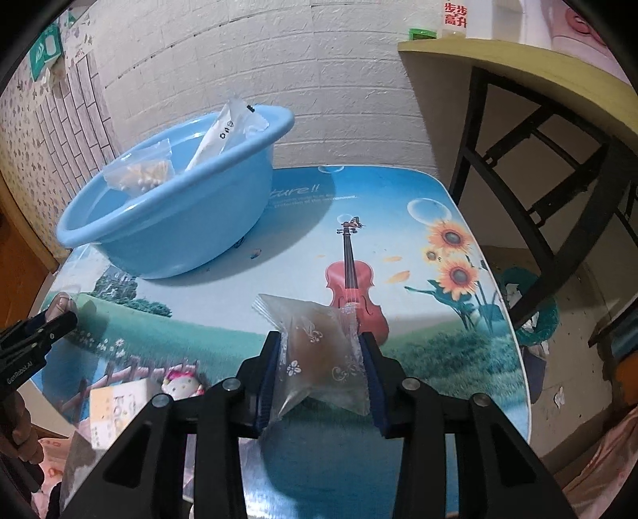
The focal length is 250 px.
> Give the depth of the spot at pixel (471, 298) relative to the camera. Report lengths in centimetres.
Its depth is about 16.1 cm.
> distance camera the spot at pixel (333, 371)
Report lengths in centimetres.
It's about 10.0 cm away.
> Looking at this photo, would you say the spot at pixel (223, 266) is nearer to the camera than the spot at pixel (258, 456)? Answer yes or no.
No
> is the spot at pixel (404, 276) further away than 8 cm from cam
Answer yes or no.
Yes
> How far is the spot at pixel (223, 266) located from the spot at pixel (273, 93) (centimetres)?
Estimated: 53.6 cm.
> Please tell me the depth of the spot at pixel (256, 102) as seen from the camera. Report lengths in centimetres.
Somewhere near 50.5 cm.
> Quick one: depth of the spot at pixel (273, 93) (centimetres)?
The spot at pixel (273, 93) sits about 48.8 cm away.
